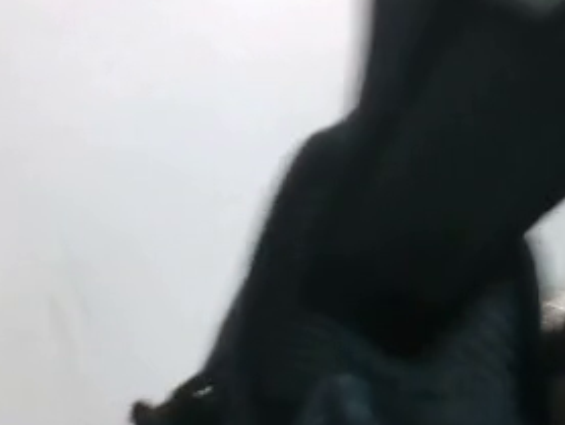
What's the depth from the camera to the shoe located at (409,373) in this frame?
17.1 cm
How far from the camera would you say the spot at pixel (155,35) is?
67.2 cm
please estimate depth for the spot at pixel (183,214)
69.9 cm
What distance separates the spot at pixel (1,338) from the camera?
63.7 cm
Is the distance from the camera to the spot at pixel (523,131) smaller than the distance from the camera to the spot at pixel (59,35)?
yes
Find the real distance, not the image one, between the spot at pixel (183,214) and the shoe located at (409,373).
53.3 cm
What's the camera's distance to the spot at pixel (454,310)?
16.6 cm
